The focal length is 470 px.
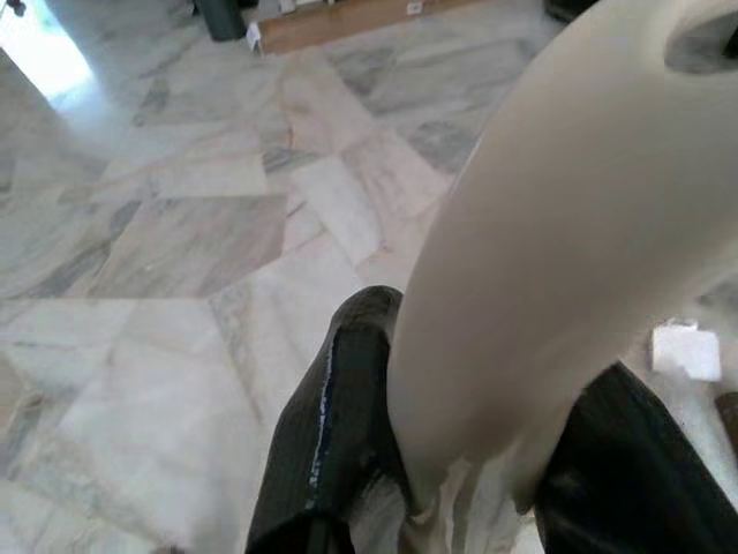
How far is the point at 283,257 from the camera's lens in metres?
1.025

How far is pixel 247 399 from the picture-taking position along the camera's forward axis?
85.1 cm

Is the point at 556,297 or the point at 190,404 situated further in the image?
the point at 190,404

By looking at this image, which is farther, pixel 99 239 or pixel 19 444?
pixel 99 239

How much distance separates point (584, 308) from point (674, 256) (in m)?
0.016

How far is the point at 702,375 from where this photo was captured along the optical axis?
29.65 inches

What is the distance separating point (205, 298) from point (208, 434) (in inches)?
11.44

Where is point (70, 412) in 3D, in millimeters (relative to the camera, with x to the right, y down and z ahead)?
(-572, 271, 883)

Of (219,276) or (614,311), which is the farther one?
(219,276)

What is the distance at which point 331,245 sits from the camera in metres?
1.029

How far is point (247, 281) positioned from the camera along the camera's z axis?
1.002 meters

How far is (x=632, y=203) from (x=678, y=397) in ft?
2.755

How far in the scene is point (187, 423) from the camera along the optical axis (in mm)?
842

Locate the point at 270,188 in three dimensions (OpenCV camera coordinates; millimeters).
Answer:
(-249, -204, 1160)

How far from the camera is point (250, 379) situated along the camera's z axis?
2.864ft

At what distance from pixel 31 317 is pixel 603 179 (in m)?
1.236

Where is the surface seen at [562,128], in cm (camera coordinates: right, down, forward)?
(2.9, -2.2, 7.1)

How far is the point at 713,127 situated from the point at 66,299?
47.96 inches

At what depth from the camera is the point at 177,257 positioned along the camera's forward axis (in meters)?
1.065

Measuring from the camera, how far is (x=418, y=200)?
3.522 ft

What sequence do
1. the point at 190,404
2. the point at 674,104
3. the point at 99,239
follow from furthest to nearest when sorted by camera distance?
the point at 99,239
the point at 190,404
the point at 674,104

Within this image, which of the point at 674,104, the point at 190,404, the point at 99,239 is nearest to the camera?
the point at 674,104

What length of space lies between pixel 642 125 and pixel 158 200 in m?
1.274
